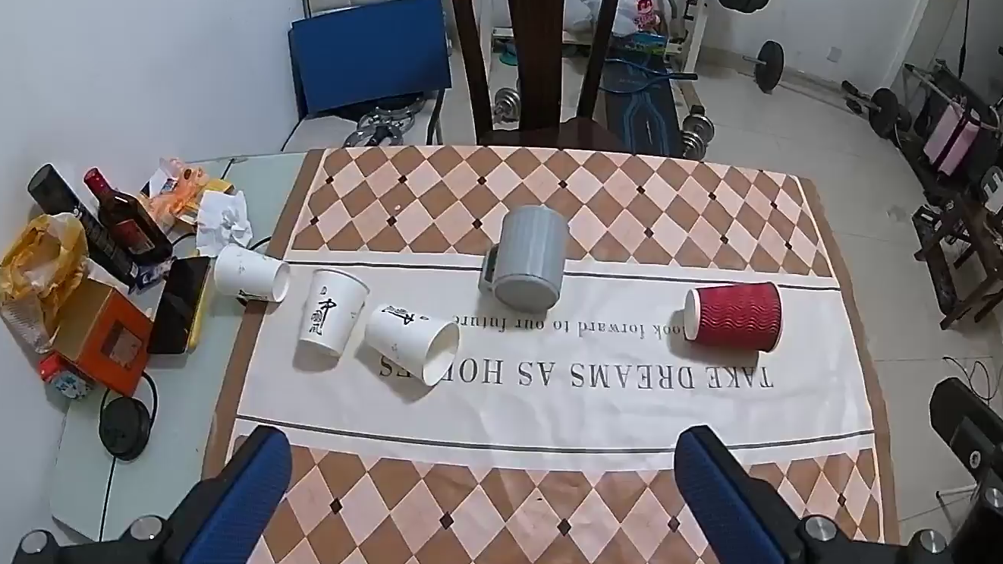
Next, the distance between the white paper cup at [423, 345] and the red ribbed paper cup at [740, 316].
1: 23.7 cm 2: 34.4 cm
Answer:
2
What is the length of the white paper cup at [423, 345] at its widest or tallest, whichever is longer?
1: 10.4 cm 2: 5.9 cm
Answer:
1
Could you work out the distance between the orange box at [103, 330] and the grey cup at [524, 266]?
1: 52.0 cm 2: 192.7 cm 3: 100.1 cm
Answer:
1
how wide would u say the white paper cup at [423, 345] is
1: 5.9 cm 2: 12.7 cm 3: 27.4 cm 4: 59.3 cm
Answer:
1
